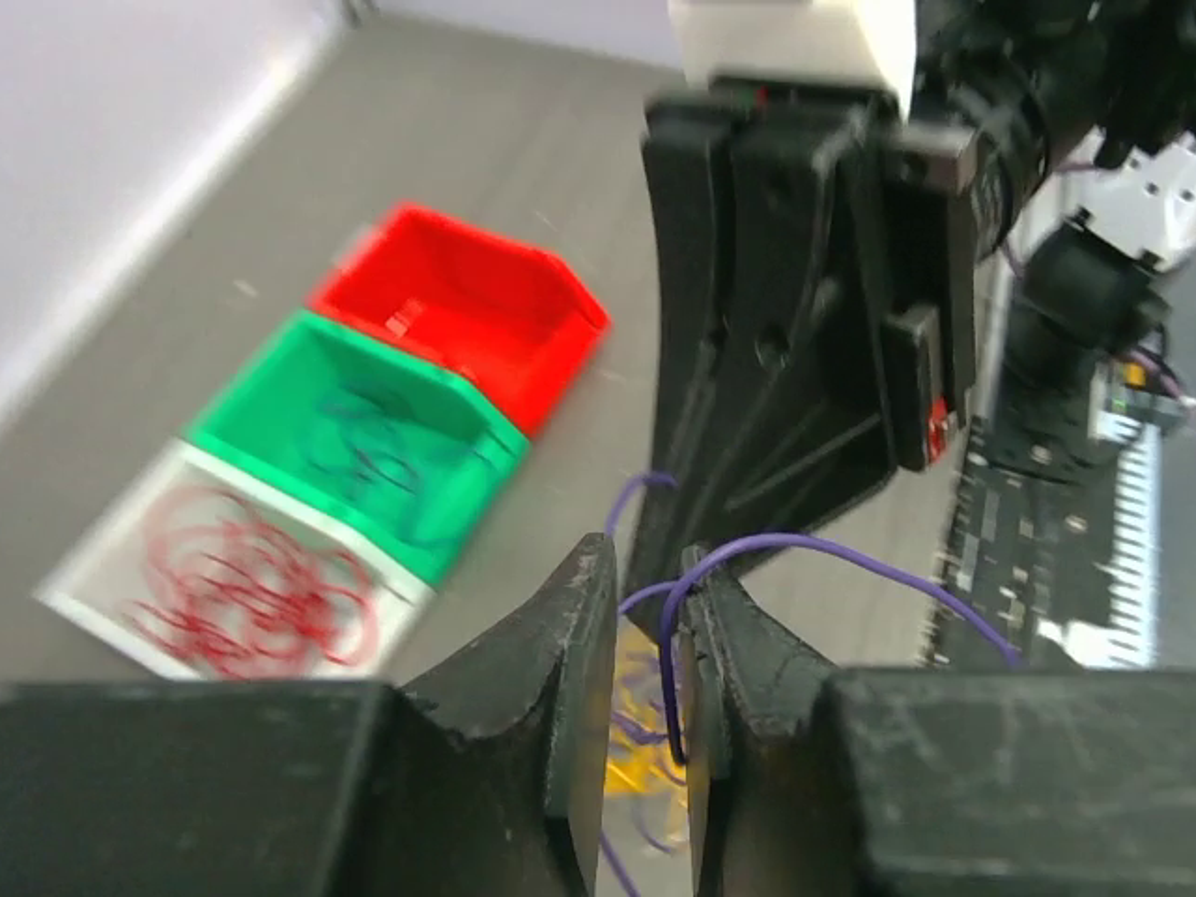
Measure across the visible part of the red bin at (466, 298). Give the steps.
Real size ≈ 18.5 cm
Edge pixels: (366, 244), (579, 368)
Size in pixels = sqrt((579 - 366)^2 + (368 - 244)^2) = 246 px
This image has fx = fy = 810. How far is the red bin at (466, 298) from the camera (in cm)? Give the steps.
Depth = focal length * real size / size in pixels = 810 * 18.5 / 246 = 60.9 cm
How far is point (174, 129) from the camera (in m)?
0.729
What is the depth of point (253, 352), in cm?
65.0
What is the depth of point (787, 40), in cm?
16.8
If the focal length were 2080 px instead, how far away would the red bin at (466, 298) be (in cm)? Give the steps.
Depth = focal length * real size / size in pixels = 2080 * 18.5 / 246 = 156.4 cm
